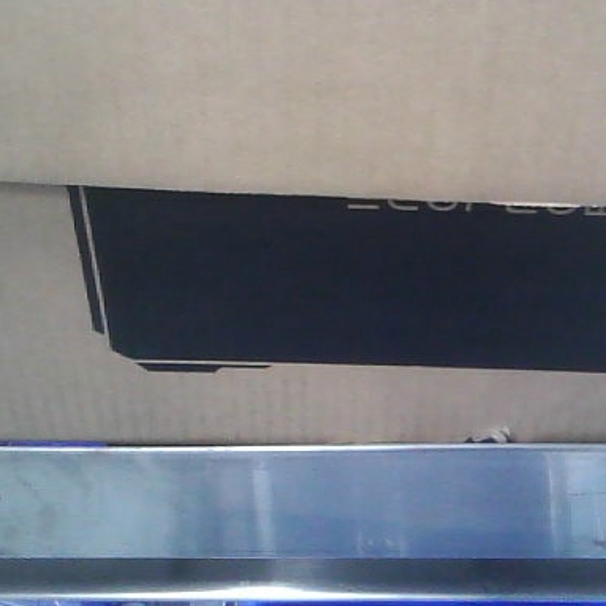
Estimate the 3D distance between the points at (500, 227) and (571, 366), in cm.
6.6
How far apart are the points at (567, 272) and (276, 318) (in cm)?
9.8
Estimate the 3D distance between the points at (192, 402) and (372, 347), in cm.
7.0
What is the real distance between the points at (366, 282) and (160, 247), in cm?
6.7
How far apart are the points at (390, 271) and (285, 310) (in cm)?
3.8
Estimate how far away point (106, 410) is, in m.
0.285
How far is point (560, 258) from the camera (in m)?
0.251
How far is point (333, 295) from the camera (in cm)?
25.9
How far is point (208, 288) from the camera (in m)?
0.256
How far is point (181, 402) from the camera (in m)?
0.283
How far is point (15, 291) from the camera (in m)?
0.257
